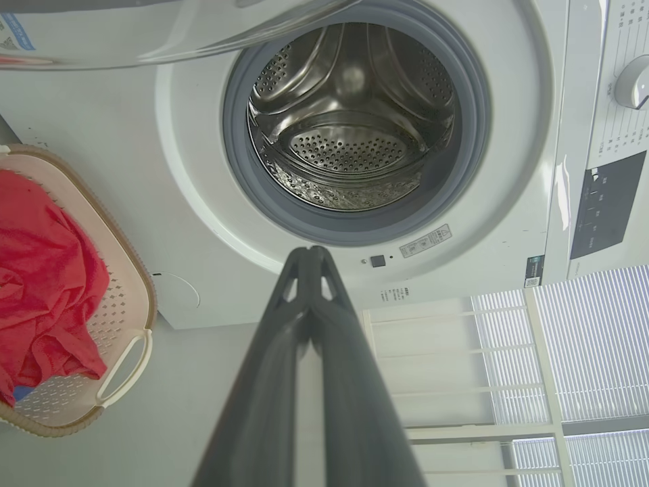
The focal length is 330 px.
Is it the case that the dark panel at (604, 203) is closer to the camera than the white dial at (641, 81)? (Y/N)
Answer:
N
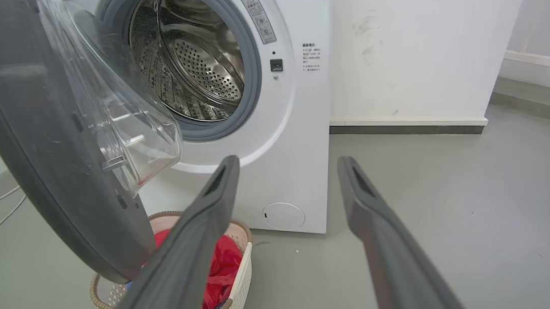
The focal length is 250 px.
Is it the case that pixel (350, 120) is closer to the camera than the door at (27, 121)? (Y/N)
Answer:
N
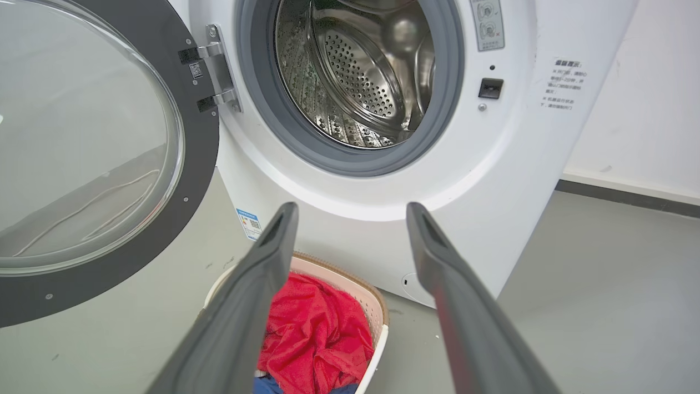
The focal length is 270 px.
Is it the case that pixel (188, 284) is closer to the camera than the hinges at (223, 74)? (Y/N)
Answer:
N
